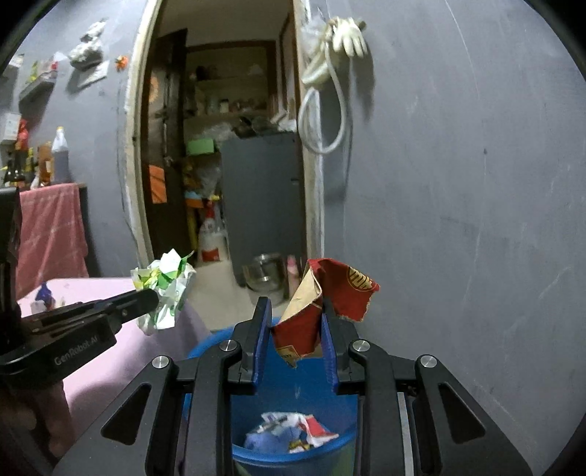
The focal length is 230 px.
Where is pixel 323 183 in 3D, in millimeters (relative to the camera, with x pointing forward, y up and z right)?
(854, 236, 128)

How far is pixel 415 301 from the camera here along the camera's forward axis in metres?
0.515

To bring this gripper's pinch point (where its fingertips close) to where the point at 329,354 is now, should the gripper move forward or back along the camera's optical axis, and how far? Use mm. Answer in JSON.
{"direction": "back", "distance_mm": 51}

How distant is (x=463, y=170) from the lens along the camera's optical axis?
0.323 meters

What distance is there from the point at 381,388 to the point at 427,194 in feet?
1.659

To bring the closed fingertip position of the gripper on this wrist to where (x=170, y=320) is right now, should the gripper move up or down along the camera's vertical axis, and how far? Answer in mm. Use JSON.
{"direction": "down", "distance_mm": 24}

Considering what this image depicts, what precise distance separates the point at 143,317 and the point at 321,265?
0.155 meters

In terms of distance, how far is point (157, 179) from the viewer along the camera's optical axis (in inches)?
54.61

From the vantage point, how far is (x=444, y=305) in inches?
16.17

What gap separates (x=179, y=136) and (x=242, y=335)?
1795 millimetres

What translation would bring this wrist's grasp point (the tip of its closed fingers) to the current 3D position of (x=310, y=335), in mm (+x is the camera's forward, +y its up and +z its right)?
(-22, -10, 9)

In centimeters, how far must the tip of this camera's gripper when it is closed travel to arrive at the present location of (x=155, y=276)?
12.4

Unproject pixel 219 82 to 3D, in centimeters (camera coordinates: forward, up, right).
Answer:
(166.7, 153.7, -67.7)

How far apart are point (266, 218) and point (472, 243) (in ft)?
3.389

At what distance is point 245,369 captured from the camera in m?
0.069

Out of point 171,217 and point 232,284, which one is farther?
point 171,217

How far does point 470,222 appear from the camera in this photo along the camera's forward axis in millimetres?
330

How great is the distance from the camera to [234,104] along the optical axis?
179.3 cm

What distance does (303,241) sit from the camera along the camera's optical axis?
100.6 cm

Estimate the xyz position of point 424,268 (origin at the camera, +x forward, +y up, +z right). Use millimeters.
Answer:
(476, -59, 325)

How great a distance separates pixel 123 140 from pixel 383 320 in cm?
115.3

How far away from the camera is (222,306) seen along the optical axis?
45.02 inches

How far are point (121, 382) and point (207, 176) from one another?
6.353ft

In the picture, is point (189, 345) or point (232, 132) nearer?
point (189, 345)

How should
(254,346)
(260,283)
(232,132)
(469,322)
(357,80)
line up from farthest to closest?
(232,132)
(260,283)
(357,80)
(469,322)
(254,346)

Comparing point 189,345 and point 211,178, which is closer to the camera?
point 189,345

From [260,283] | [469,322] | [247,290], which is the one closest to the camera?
[469,322]
